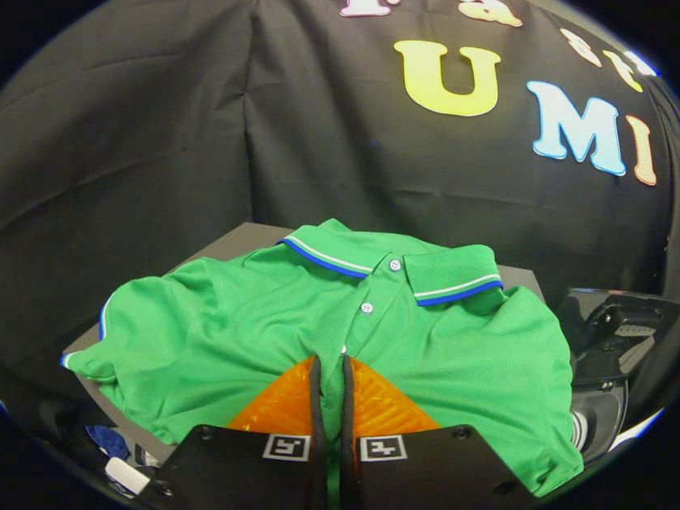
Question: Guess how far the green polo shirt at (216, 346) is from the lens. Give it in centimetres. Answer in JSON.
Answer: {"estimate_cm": 14.5}

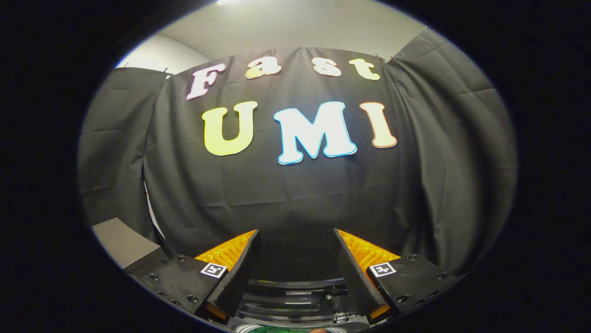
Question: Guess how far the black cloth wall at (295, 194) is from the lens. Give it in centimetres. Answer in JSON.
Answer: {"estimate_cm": 65.8}

